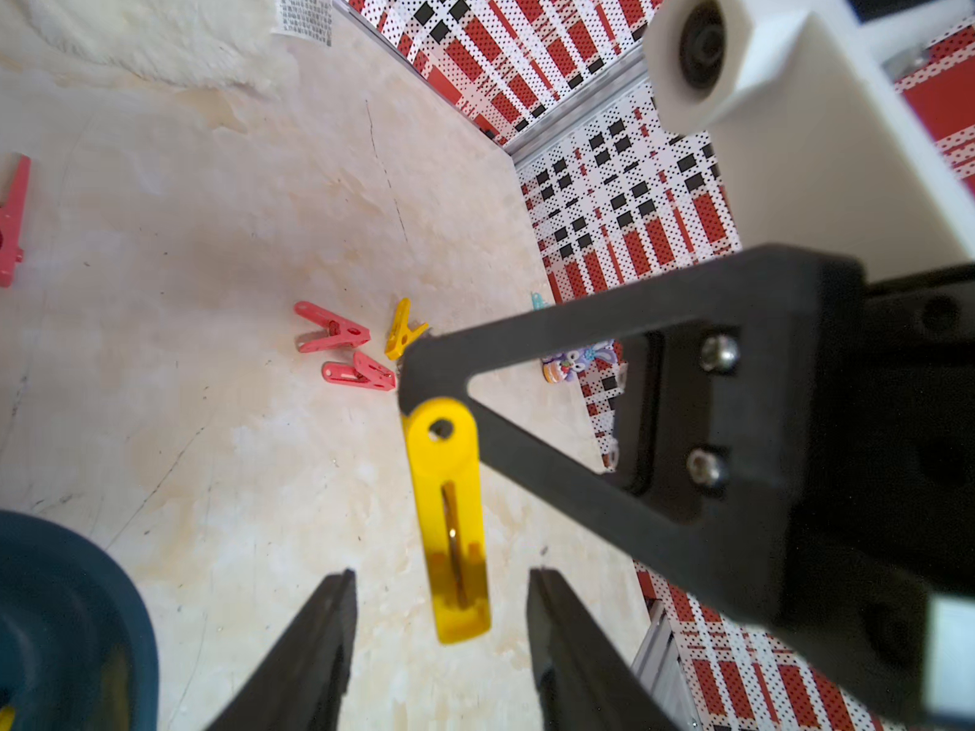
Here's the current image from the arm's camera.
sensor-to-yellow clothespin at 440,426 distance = 3 in
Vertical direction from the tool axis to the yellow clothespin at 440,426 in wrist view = up
